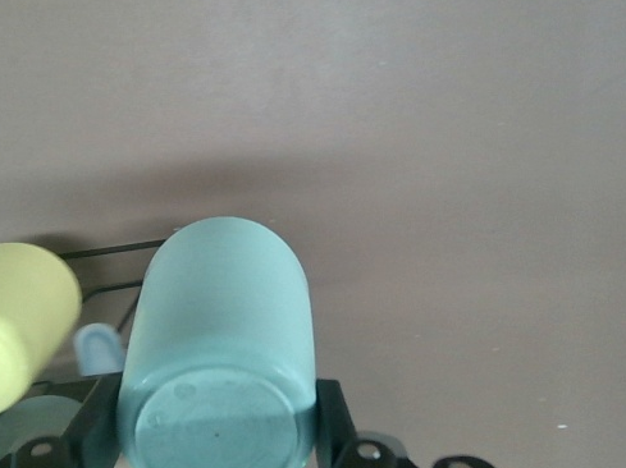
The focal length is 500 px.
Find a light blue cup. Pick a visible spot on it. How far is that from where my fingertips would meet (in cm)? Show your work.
Where the fingertips would meet: pixel (222, 403), depth ≈ 16.4 cm
Light blue cup: pixel (216, 399), depth ≈ 13.0 cm
Forward = object depth - fingertip depth = 13.0 - 16.4 = -3.4 cm
Right of the fingertips ≈ 0.1 cm
Down from the fingertips ≈ -1.3 cm
Distance = √(forward² + right² + down²) = √((-3.4)² + 0.1² + (-1.3)²) = 3.6 cm
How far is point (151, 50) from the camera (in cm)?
34.1
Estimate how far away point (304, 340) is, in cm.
15.1
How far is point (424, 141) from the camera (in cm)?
36.1
